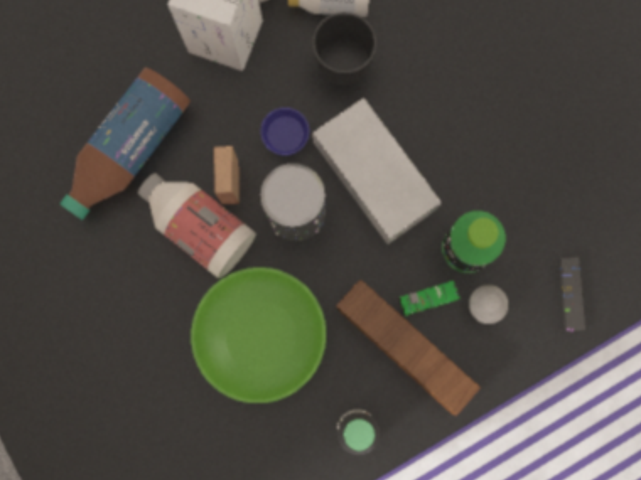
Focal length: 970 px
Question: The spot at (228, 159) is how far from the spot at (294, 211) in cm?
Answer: 11.2cm

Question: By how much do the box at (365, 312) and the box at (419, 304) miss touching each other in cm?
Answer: 0.7cm

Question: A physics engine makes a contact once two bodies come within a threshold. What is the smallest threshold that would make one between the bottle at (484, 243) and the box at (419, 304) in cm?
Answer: 1.5cm

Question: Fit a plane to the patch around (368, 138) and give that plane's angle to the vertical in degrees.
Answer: 90°

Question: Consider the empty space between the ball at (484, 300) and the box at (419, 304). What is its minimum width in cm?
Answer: 1.2cm

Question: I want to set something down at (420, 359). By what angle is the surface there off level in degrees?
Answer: 0°

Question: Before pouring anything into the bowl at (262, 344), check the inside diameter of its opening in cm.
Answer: 14.1cm

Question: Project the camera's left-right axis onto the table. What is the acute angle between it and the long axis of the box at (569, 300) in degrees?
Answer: 88°

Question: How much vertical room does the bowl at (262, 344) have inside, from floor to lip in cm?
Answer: 3.5cm

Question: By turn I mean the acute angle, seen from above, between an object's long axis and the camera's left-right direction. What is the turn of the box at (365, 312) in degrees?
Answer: 42°

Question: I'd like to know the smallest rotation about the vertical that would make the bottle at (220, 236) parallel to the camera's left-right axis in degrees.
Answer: 39°

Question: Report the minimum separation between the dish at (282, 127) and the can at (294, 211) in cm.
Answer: 3.4cm

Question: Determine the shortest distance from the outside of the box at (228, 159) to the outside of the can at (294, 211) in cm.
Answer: 3.5cm

